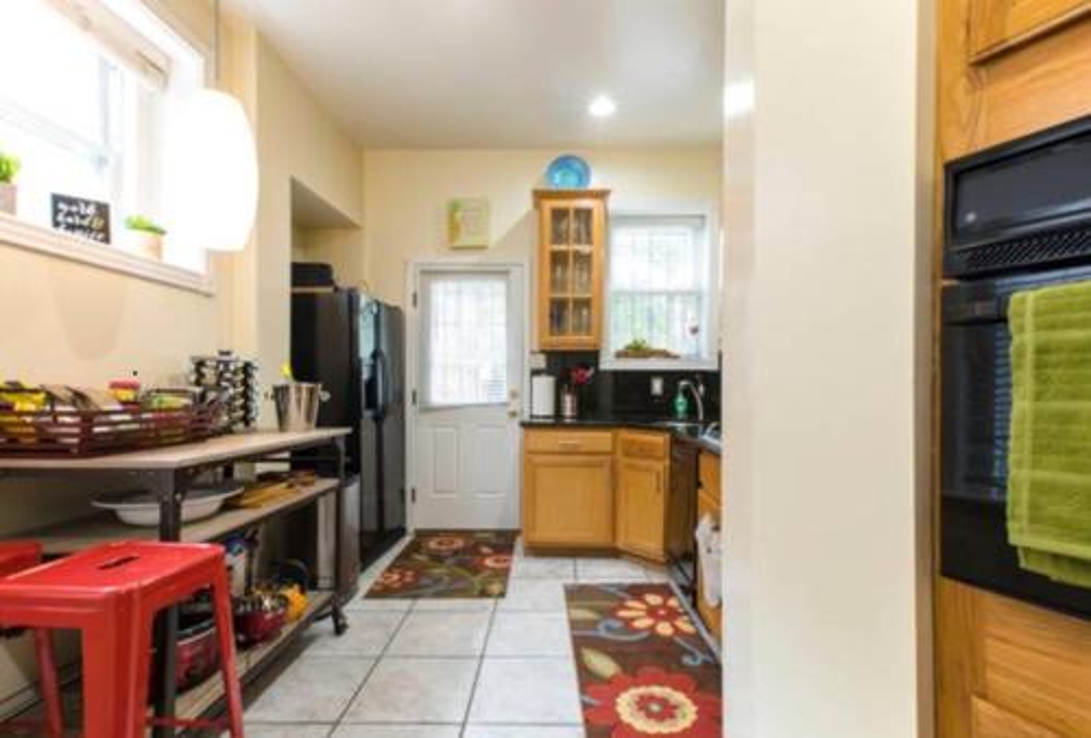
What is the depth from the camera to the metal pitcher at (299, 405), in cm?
258.4
